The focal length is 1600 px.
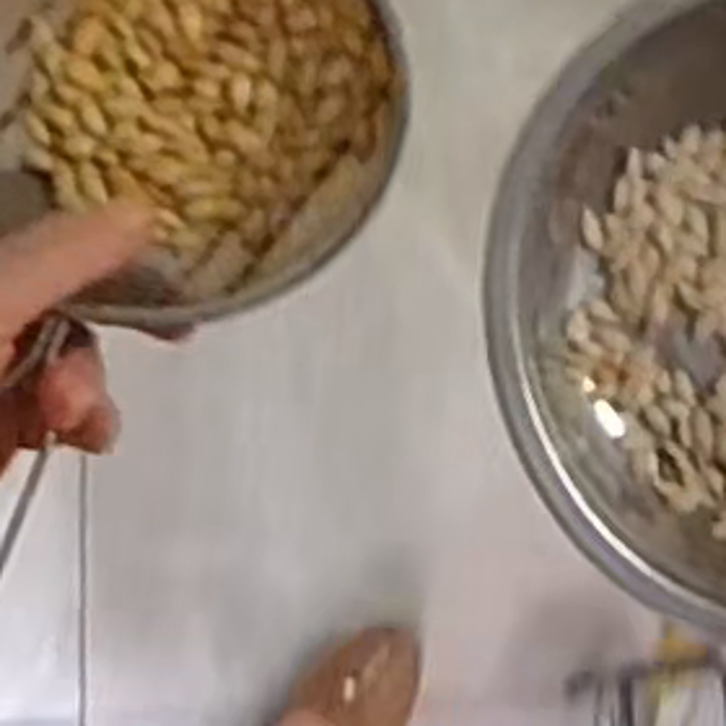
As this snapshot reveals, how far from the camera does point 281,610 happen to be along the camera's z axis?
1.321 meters

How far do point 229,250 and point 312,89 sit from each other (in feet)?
0.182

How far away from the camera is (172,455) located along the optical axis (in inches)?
52.63

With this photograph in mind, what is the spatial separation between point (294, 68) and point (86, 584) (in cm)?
91.4

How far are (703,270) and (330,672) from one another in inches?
33.17

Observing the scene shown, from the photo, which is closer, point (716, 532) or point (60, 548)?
point (716, 532)

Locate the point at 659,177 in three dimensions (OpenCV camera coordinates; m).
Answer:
(0.087, -0.054, 0.458)

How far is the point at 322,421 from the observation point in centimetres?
134.5

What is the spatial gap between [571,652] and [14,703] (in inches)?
17.66

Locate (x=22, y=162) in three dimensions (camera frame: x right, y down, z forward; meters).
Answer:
(-0.094, -0.056, 0.448)

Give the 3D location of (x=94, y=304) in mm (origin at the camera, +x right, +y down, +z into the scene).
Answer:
(-69, -15, 419)

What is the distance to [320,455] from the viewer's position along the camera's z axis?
52.80 inches

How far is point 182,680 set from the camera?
1.305 metres

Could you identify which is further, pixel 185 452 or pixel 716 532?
pixel 185 452

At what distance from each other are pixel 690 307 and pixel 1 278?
19.3 centimetres

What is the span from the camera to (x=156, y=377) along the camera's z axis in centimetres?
132.9

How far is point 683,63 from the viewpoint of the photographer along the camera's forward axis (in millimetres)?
452

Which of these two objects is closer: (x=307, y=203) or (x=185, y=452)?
(x=307, y=203)

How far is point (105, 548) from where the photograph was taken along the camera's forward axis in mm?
1321

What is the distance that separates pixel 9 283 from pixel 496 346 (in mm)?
123

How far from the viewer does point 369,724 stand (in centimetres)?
126.4
